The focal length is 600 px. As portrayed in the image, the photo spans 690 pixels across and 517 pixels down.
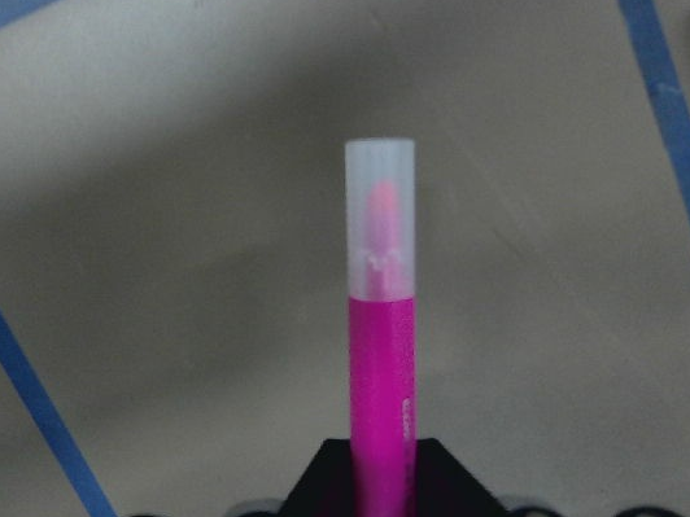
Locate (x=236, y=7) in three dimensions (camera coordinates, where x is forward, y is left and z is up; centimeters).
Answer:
(18.9, 3.4, 8.0)

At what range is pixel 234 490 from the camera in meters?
0.230

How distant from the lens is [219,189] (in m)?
0.203

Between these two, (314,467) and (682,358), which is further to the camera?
(682,358)

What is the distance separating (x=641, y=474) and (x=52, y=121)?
24.2 centimetres

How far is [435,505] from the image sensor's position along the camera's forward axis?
0.122m

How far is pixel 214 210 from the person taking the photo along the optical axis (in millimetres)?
204

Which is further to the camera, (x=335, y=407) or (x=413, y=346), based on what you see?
(x=335, y=407)

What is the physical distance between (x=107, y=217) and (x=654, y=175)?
18.3 cm

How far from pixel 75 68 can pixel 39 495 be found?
0.163 m

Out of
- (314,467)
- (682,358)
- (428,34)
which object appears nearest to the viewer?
(314,467)

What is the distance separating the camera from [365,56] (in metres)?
0.191

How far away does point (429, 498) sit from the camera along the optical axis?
12.5 centimetres

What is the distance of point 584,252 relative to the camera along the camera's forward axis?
204 millimetres

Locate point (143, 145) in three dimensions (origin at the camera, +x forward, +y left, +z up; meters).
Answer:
(0.200, 0.068, 0.038)

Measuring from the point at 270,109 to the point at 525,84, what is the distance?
82 mm

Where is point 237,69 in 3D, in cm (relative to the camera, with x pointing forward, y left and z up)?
(19.3, 3.5, 6.1)

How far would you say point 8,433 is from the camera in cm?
22.7

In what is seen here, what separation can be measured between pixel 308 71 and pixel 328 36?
1.3 centimetres

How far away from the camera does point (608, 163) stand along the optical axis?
7.74 inches

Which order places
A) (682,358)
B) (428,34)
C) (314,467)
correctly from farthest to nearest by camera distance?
1. (682,358)
2. (428,34)
3. (314,467)

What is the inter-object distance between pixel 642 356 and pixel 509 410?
0.162ft
